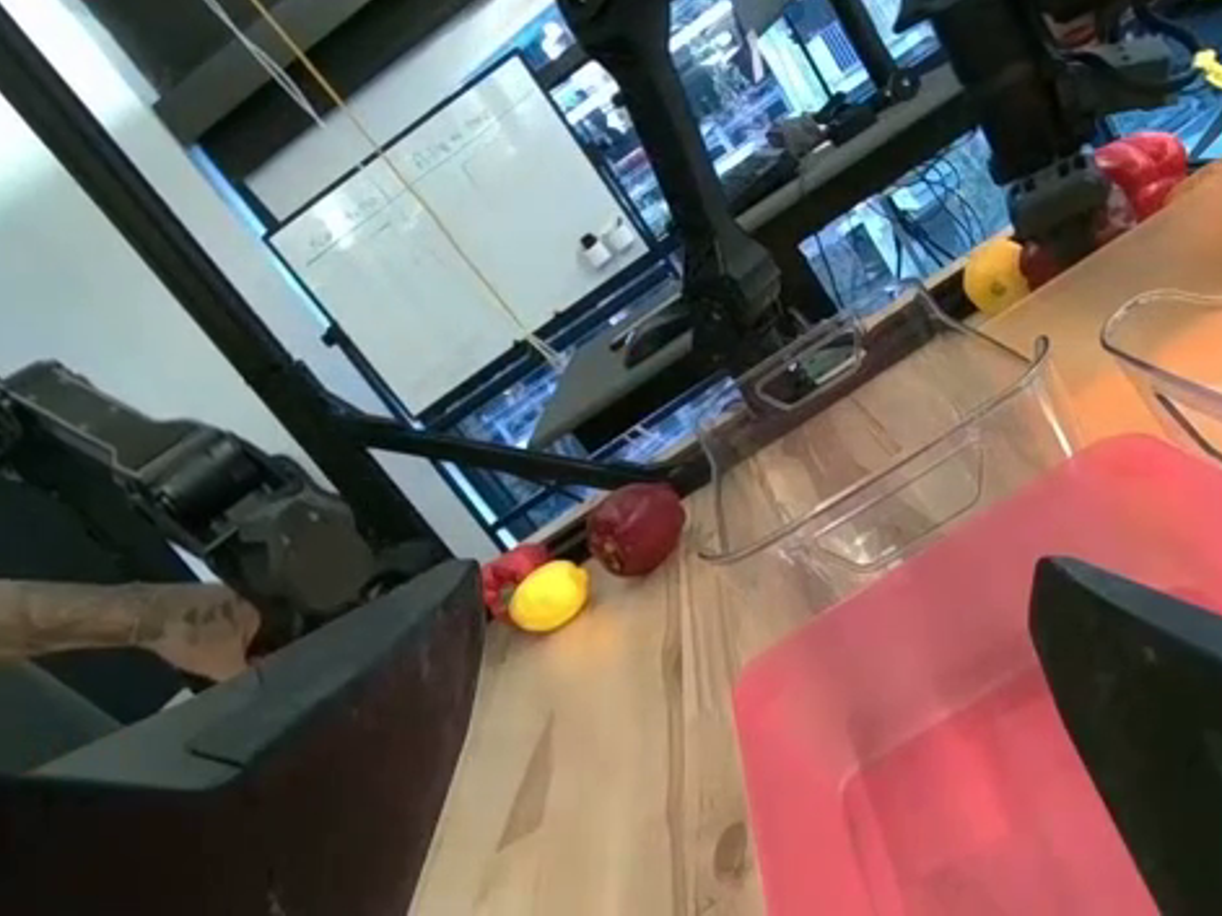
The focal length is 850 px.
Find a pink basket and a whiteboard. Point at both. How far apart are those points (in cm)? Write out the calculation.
Pink basket: pixel (924, 803), depth: about 32.0 cm
Whiteboard: pixel (491, 164), depth: about 315.4 cm
Offset across the image: about 148.2 cm
Depth offset = 315.4 - 32.0 = 283.4 cm
Straight-line distance = sqrt(offset across the image^2 + depth offset^2) = sqrt(148.2^2 + 283.4^2) = 319.8 cm
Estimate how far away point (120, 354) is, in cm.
281.5
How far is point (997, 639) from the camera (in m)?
0.346
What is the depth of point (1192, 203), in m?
0.528
